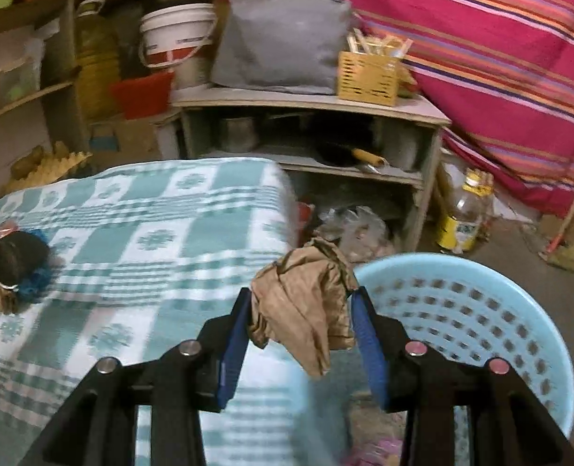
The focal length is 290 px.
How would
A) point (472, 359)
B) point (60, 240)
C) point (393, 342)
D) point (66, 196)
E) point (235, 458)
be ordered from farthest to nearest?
point (66, 196) → point (60, 240) → point (472, 359) → point (235, 458) → point (393, 342)

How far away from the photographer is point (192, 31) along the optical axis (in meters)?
0.80

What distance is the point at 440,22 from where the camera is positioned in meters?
0.69

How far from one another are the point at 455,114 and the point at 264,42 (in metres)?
0.72

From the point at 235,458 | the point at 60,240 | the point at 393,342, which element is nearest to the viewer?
the point at 393,342

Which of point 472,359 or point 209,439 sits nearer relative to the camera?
point 209,439

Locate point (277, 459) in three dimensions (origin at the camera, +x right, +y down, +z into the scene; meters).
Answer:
(-0.008, 0.141, 0.139)

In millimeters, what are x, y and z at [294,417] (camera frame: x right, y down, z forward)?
(4, 122, 163)

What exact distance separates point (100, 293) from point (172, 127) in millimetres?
657

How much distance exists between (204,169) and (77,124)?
2.157 ft

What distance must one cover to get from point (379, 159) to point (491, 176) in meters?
0.72

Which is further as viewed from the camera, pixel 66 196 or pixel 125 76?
pixel 125 76

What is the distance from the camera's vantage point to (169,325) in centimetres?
23.2

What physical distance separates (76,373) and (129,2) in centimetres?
132.0

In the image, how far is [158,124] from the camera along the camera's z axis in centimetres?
69.7

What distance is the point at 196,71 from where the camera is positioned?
897 millimetres

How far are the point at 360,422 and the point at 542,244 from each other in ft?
4.47

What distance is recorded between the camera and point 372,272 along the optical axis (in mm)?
250

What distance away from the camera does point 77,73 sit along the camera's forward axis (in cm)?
62.3

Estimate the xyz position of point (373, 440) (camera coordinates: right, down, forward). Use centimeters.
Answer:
(10.3, 26.2, 28.0)

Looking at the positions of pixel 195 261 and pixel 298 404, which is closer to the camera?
pixel 298 404

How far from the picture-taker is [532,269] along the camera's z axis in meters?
0.90

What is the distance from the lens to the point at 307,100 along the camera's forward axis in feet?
2.22
